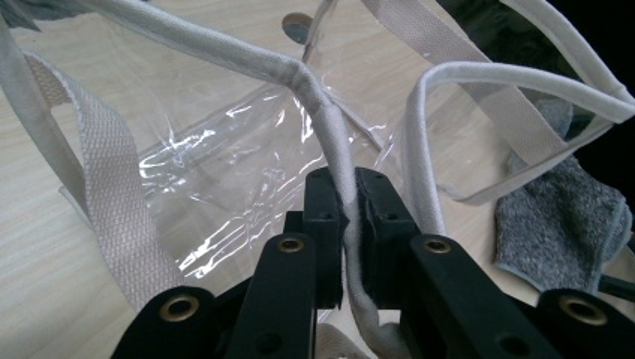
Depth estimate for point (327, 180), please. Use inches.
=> 4.1 inches
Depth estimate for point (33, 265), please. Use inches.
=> 8.6 inches
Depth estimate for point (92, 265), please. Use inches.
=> 9.0 inches
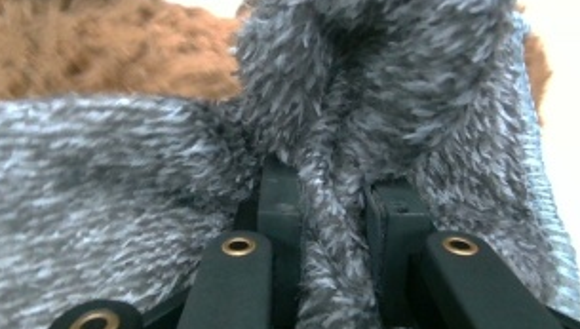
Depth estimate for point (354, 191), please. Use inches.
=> 3.6 inches
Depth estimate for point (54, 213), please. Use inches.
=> 3.4 inches
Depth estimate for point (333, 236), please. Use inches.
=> 3.4 inches
